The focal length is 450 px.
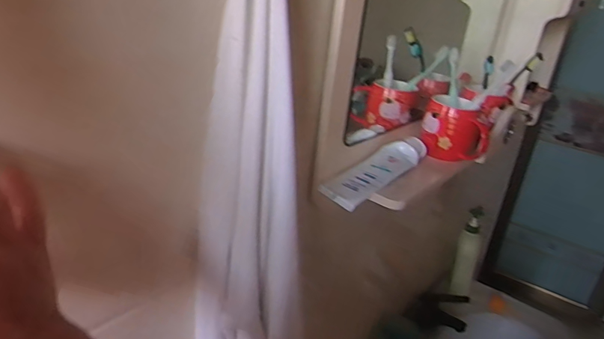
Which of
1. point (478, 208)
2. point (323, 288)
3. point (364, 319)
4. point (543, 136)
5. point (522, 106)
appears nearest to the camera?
point (522, 106)

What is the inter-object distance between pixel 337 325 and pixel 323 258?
24.6 cm

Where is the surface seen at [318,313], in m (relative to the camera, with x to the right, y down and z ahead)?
(0.059, 0.515, 1.624)

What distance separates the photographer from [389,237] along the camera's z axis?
4.647ft

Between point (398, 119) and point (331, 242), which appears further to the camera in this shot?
point (331, 242)

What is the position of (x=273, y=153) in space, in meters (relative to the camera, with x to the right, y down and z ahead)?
(-0.027, -0.015, 0.424)

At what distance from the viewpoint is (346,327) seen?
58.14 inches

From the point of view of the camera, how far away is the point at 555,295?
234.2cm

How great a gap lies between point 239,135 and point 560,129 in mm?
2105

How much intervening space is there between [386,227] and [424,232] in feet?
0.542

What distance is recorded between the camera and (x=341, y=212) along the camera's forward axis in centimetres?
163.8

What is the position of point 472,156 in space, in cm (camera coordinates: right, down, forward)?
(26.3, -2.1, 68.7)

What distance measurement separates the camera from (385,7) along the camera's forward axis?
1054 mm

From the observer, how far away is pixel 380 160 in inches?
25.70

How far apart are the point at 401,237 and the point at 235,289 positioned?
982 millimetres

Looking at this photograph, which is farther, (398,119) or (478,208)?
(478,208)

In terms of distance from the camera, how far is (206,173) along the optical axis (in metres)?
0.433

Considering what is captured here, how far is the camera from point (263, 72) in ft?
1.299

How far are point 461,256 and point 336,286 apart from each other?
0.524 m

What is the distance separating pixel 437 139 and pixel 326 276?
1049mm

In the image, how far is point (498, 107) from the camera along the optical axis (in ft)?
2.621

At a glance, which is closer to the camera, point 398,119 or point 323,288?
point 398,119

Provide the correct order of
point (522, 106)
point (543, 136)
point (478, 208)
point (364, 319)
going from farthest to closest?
point (543, 136), point (364, 319), point (478, 208), point (522, 106)
